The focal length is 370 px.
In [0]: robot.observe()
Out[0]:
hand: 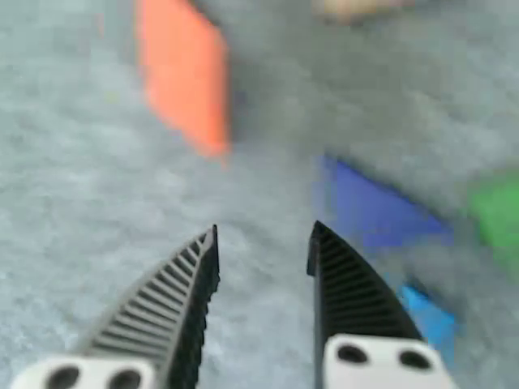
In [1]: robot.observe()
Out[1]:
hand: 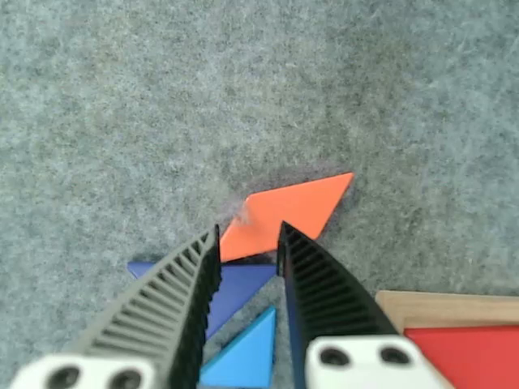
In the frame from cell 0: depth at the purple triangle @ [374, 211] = 15.9 centimetres
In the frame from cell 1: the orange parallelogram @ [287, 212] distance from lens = 15.9 centimetres
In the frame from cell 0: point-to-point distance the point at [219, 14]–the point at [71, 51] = 6.1 centimetres
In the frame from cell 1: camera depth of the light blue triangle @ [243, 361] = 15.7 centimetres
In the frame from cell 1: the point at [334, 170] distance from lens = 17.1 centimetres
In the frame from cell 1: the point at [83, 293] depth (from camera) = 16.0 centimetres
